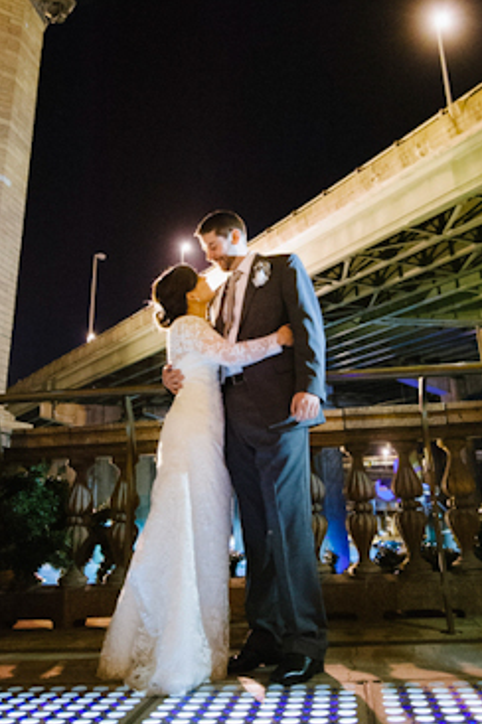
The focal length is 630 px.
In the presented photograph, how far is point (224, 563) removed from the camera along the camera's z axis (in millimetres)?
3160

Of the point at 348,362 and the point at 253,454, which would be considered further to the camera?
the point at 348,362

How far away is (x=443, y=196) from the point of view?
14.8 meters

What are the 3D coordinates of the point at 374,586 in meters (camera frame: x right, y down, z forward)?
(0.94, 1.52, 4.60)

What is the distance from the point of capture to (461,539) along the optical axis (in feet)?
15.4

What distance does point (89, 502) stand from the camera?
5.21m

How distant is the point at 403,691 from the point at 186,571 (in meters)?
1.03

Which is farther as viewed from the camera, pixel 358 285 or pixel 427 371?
pixel 358 285

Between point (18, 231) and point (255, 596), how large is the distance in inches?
192

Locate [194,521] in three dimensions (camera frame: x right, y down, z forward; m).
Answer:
(-0.21, 0.73, 3.14)

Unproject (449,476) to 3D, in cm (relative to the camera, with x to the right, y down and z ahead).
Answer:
(156, 81, 477)

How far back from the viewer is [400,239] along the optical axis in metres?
17.7

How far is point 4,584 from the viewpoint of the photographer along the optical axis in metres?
5.43

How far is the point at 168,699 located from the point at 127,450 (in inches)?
86.8

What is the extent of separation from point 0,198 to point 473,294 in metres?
20.2

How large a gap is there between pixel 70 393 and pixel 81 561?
1.47 m

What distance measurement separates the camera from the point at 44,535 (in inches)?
205

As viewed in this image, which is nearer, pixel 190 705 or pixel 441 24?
pixel 190 705

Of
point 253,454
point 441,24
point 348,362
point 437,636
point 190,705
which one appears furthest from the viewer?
point 348,362

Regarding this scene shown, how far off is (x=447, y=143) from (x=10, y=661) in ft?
45.4

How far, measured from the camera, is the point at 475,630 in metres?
3.96

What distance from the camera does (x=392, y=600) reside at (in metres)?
4.57

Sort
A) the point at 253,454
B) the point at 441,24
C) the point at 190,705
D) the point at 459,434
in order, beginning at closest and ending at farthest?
1. the point at 190,705
2. the point at 253,454
3. the point at 459,434
4. the point at 441,24
